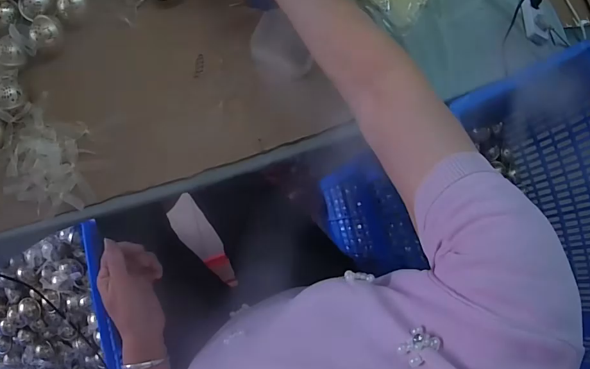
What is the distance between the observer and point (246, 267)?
25.75 inches

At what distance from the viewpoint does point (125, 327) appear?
393mm

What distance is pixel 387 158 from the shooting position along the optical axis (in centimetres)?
32.5

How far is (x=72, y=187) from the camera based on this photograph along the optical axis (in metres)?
0.429

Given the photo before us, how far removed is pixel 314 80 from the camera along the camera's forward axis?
491mm

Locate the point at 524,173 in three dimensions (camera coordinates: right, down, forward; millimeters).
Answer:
(600, -3, 894)

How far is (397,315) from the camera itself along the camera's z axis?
258 millimetres

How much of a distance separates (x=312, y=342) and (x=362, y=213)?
67.4 cm

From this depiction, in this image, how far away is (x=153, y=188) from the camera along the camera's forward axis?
1.542 ft

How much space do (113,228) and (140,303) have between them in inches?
10.83

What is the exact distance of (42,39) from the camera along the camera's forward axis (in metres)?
0.402

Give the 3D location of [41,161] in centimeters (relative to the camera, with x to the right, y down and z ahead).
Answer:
(-30.7, -2.1, 41.1)

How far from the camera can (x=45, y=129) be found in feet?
1.367

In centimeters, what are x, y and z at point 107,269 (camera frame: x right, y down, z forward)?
(-20.5, 10.2, 40.3)
